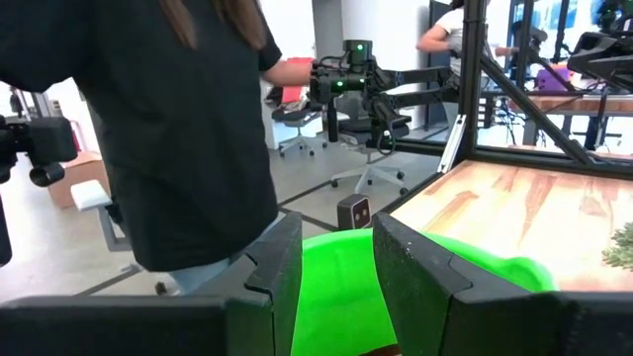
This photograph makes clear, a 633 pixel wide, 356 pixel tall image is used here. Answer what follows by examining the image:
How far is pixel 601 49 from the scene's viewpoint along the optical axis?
46.6 cm

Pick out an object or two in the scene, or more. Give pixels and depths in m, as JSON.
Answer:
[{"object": "person", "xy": [199, 118], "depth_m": 0.558}]

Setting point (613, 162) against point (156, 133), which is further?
point (613, 162)

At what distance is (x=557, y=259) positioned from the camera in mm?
358

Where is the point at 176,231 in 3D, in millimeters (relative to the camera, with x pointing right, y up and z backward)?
(-258, -102, -598)

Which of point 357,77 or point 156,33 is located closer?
point 156,33

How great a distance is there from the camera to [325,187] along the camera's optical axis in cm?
287.5

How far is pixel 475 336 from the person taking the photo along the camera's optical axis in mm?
54

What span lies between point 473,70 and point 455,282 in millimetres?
773

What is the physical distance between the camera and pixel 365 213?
509 mm

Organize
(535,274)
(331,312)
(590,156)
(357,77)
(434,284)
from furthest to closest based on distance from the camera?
1. (357,77)
2. (590,156)
3. (331,312)
4. (535,274)
5. (434,284)

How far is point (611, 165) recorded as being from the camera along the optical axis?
1.987 ft

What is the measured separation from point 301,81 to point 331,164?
103.70 inches

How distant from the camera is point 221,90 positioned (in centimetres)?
57.8

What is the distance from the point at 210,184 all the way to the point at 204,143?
0.248 feet

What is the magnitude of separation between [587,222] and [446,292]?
49.4 cm

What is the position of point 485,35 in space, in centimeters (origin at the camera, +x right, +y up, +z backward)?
(36.6, 30.5, -68.6)

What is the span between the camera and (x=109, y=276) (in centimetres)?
177.0
